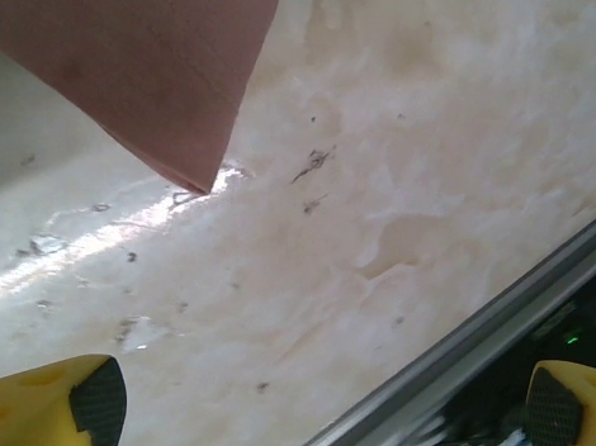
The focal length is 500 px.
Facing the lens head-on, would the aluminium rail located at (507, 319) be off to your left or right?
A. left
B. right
A. left
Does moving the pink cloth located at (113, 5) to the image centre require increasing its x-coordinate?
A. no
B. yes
B. yes
